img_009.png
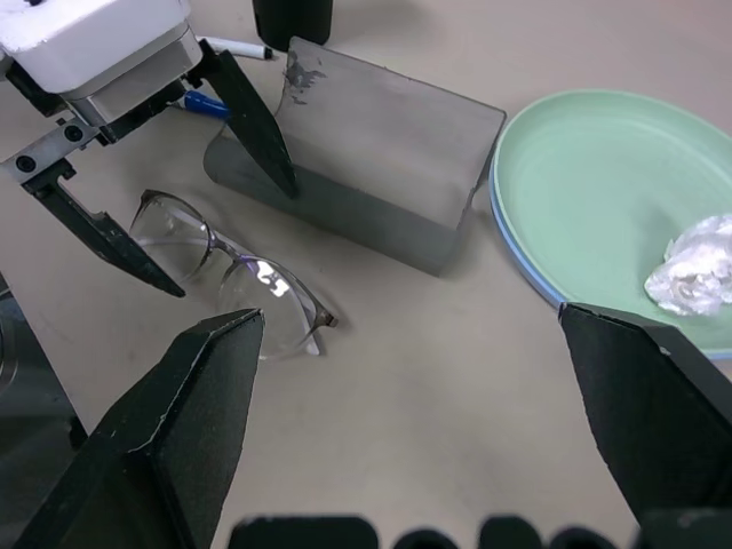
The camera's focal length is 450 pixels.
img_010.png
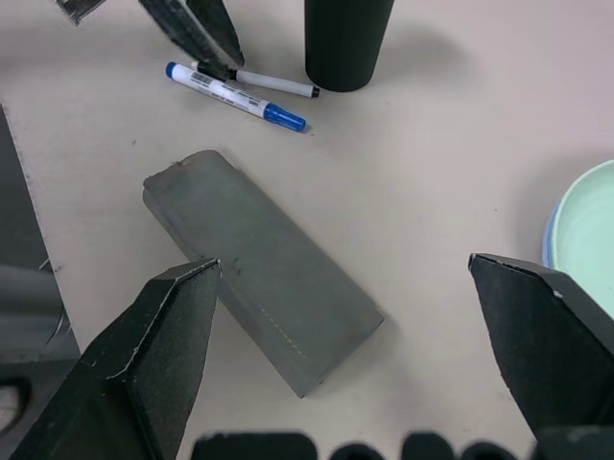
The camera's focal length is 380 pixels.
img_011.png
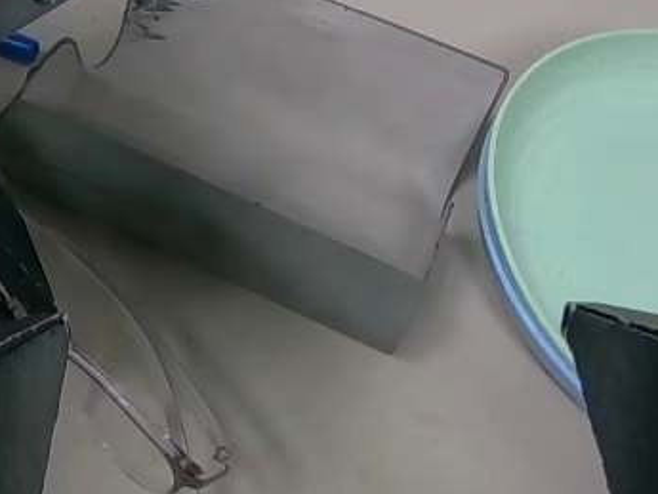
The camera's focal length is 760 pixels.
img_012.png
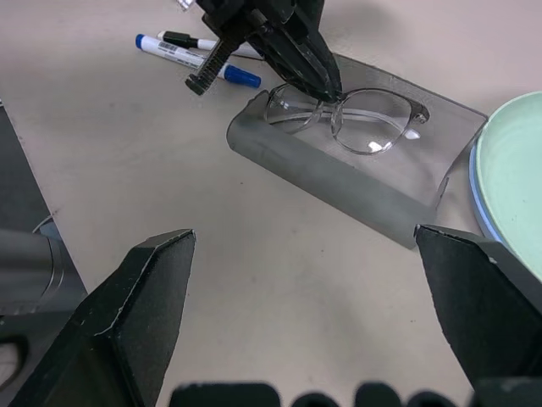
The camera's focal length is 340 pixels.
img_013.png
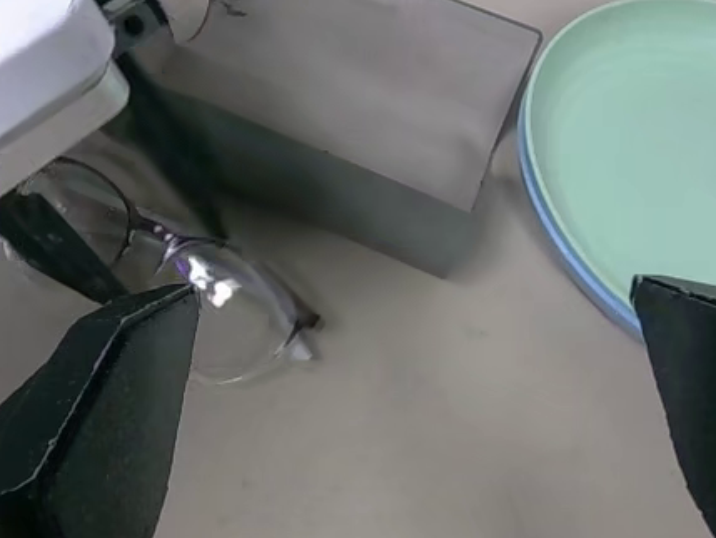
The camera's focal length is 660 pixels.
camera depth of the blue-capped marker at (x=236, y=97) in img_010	27 centimetres
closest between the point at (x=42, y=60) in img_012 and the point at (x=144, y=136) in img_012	the point at (x=144, y=136) in img_012
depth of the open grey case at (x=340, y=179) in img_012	22 centimetres
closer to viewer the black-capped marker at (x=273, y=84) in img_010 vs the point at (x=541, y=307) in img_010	the point at (x=541, y=307) in img_010
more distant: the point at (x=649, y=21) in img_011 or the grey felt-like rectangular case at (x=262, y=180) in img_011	the point at (x=649, y=21) in img_011
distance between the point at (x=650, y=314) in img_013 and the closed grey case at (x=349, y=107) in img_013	16 centimetres
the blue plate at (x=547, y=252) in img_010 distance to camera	19 centimetres
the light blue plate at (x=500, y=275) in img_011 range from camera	23 centimetres
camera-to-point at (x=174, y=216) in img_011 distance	22 centimetres
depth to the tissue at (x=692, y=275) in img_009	21 centimetres
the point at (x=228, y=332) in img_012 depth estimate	18 centimetres
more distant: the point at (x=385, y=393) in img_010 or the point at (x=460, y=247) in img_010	the point at (x=460, y=247) in img_010
